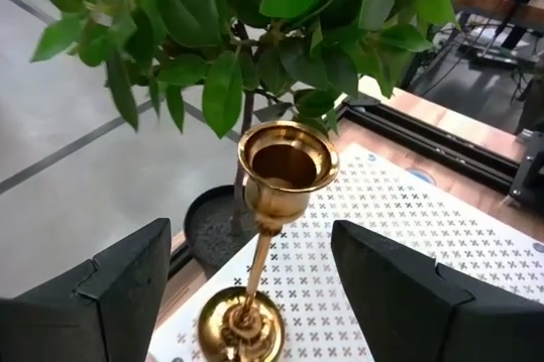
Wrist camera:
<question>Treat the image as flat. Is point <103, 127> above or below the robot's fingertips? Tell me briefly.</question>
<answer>In the image, point <103, 127> is above the robot's fingertips.</answer>
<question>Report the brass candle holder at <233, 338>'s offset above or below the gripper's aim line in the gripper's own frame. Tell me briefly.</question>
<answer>Approximately 14.2 cm down.</answer>
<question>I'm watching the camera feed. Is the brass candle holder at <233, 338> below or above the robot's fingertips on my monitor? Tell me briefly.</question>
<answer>The brass candle holder at <233, 338> appears below the robot's fingertips in the picture.</answer>
